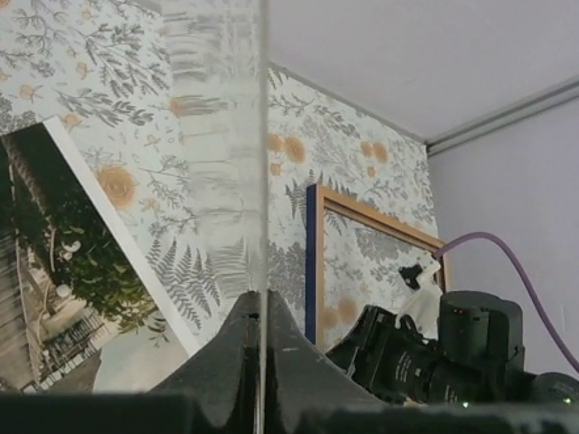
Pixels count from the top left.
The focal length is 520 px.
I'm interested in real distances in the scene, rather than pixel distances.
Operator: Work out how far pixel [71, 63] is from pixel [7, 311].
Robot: 0.262 m
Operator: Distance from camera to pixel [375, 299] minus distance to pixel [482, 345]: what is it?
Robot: 0.309 m
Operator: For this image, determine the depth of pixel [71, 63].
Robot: 0.526 m
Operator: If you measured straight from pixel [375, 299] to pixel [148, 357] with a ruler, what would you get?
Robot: 0.386 m
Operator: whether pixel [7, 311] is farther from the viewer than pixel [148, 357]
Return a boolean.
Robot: false
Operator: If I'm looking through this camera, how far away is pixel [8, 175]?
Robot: 0.448 m
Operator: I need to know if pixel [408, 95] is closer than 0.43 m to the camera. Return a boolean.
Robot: false
